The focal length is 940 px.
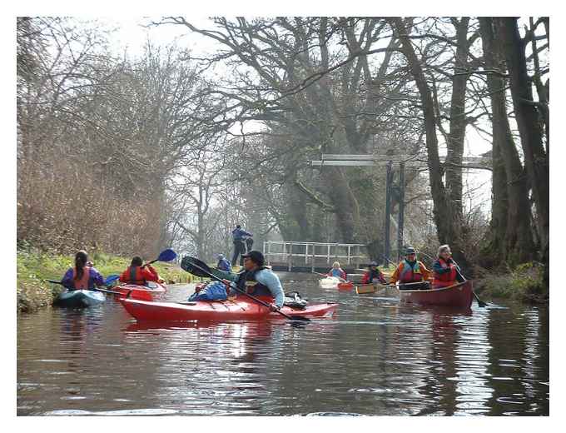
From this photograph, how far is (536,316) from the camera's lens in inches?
623

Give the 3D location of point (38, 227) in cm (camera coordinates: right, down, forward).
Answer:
(-538, 25, 2077)

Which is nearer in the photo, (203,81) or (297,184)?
(203,81)

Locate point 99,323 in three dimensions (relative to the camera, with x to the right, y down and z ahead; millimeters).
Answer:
(-2663, 1552, 13695)

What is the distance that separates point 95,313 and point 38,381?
7218 millimetres

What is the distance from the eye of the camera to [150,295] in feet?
60.1

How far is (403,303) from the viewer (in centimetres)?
1998

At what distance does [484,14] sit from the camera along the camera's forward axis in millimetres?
13914

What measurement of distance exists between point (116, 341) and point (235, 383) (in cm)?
342

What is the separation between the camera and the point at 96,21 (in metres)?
21.8

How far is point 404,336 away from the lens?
13.0 m

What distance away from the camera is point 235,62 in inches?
1276

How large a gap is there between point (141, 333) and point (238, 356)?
240 centimetres

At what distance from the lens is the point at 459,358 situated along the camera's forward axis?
10.5 m

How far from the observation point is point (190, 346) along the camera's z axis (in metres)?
11.0

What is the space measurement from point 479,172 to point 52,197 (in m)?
14.1

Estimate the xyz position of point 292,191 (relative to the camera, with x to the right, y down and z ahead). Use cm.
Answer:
(45, -120, 4459)

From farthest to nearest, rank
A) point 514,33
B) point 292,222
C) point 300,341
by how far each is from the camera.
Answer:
point 292,222 → point 514,33 → point 300,341

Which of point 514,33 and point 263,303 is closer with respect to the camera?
point 263,303

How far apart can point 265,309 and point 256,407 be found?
23.0ft

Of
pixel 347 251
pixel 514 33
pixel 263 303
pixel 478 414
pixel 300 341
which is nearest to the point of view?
pixel 478 414

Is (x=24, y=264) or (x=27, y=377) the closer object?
(x=27, y=377)

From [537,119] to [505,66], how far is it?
268 centimetres
